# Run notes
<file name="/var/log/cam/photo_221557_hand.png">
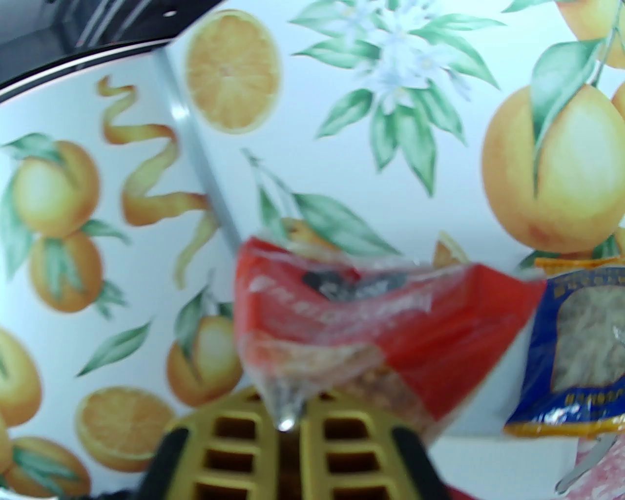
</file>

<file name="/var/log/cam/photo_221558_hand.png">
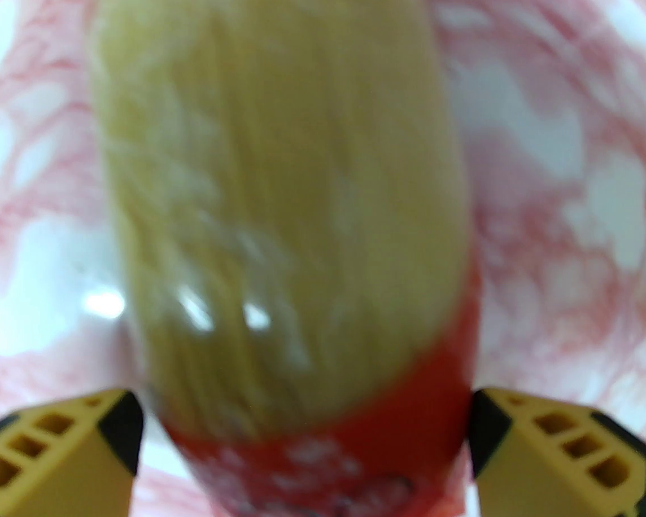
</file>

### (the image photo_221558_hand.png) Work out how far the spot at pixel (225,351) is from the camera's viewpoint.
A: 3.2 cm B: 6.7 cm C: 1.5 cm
B

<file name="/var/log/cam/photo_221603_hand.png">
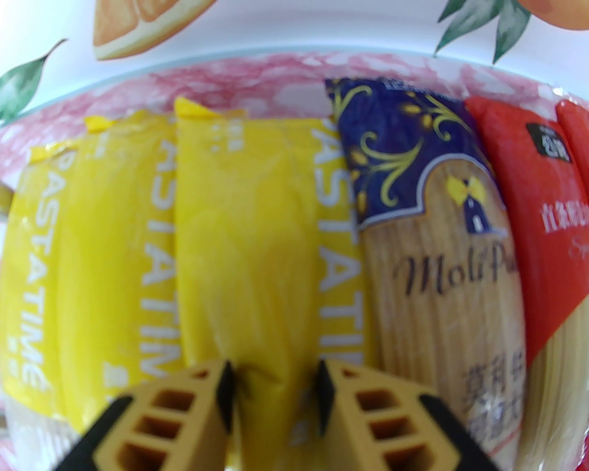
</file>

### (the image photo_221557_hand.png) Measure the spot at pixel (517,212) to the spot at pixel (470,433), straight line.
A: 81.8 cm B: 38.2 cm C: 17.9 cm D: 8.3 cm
B

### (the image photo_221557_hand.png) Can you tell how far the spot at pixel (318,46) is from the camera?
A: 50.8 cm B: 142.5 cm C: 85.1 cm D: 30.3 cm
A

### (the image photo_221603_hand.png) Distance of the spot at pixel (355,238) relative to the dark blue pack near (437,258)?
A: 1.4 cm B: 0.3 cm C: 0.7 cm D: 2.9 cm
D

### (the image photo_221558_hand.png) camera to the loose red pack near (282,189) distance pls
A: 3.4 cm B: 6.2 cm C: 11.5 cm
B

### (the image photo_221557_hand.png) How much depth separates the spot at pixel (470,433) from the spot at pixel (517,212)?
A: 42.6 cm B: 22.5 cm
B

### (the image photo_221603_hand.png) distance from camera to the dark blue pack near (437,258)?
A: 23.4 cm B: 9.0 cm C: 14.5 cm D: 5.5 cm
B

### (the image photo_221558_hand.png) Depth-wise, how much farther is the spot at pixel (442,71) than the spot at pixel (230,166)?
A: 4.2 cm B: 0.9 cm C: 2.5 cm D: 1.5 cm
C

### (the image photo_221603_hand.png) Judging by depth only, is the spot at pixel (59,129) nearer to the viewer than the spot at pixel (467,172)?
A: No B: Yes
A

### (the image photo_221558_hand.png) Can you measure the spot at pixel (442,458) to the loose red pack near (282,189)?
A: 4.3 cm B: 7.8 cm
B

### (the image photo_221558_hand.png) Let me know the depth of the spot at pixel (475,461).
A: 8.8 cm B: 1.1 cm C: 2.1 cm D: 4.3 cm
A

